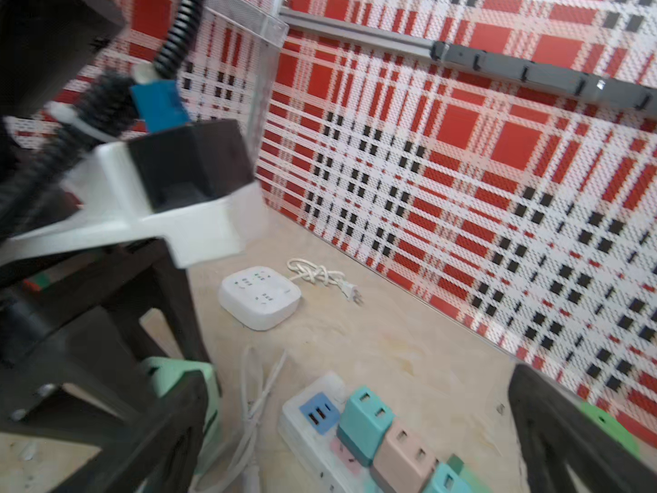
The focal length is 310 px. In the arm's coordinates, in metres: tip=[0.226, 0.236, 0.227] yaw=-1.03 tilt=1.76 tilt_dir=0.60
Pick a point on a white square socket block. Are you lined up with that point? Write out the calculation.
White square socket block: at (259, 296)
Going straight down, the gripper lands: below the picture
Error right in the picture ≈ -0.082 m
Error up in the picture ≈ 0.314 m
Picture right, in the arm's axes = (cos(yaw), sin(yaw)) = (cos(-1.03), sin(-1.03)) = (0.515, -0.857)
Picture up, in the arm's axes = (-sin(yaw), cos(yaw)) = (0.857, 0.515)
Move = error right · picture right + error up · picture up = -0.082 · (0.515, -0.857) + 0.314 · (0.857, 0.515) = (0.227, 0.232) m
Target = tip + move = (0.226, 0.236) + (0.227, 0.232) = (0.453, 0.468) m
Distance to move = √(0.227² + 0.232²) = 0.325 m
Lined up (within 0.02 m)? 0.325 ≥ 0.02, so no
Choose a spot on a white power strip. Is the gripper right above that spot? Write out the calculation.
White power strip: at (326, 457)
Going straight down, the gripper lands: below the picture
Error right in the picture ≈ 0.035 m
Error up in the picture ≈ 0.127 m
Picture right, in the arm's axes = (cos(yaw), sin(yaw)) = (cos(-1.03), sin(-1.03)) = (0.515, -0.857)
Picture up, in the arm's axes = (-sin(yaw), cos(yaw)) = (0.857, 0.515)
Move = error right · picture right + error up · picture up = 0.035 · (0.515, -0.857) + 0.127 · (0.857, 0.515) = (0.127, 0.035) m
Target = tip + move = (0.226, 0.236) + (0.127, 0.035) = (0.353, 0.271) m
Distance to move = √(0.127² + 0.035²) = 0.132 m
Lined up (within 0.02 m)? 0.132 ≥ 0.02, so no
